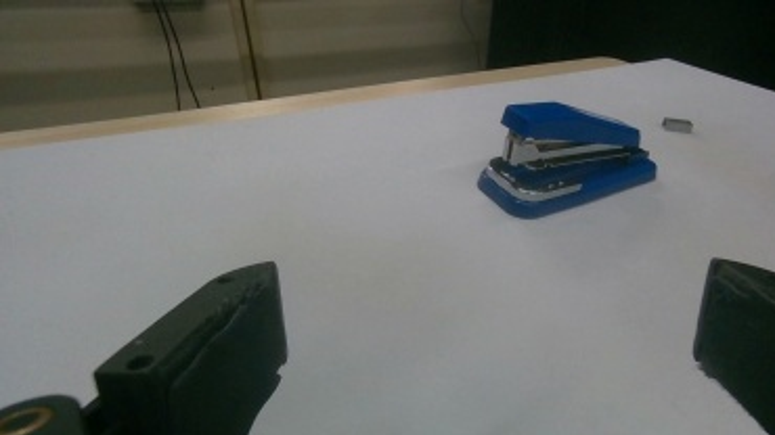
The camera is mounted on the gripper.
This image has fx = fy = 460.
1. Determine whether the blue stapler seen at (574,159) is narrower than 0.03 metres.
no
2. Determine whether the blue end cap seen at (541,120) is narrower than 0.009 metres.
no
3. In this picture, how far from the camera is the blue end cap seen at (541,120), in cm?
26.8 centimetres
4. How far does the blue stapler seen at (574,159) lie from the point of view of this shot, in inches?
11.8 inches
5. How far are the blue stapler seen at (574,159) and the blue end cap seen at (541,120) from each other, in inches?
1.9 inches
